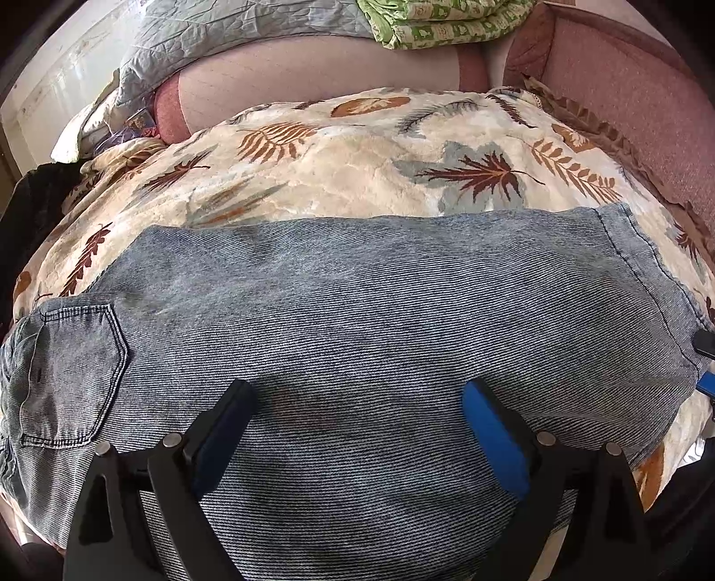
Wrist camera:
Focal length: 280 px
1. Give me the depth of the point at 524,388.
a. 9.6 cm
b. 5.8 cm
a
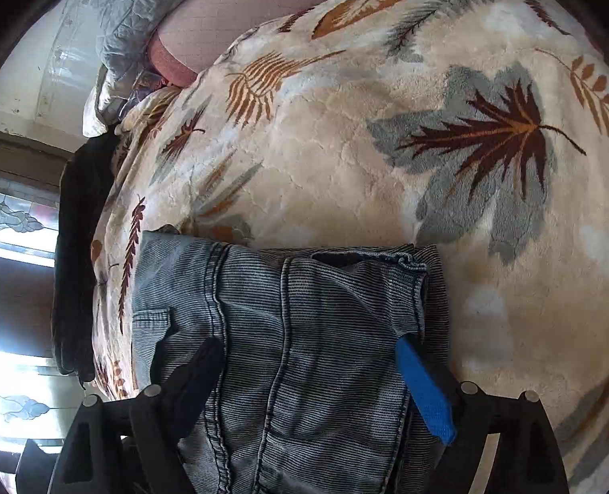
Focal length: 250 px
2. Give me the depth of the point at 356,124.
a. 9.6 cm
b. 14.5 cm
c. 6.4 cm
b
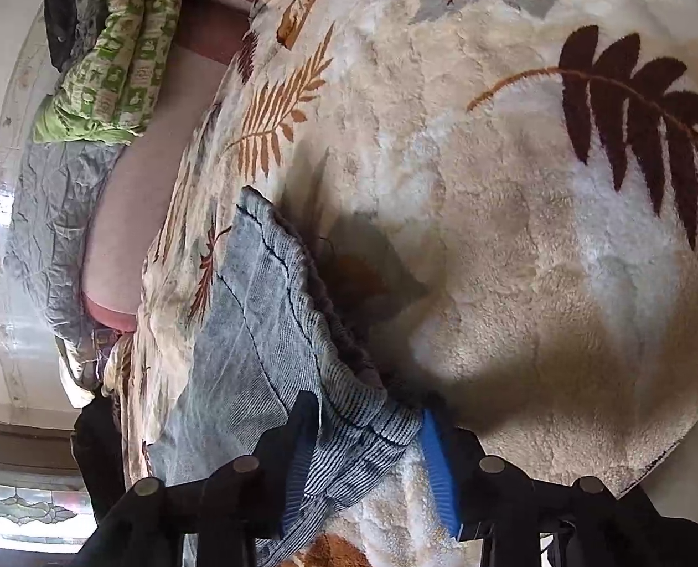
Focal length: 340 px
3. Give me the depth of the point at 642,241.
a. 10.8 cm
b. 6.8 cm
b
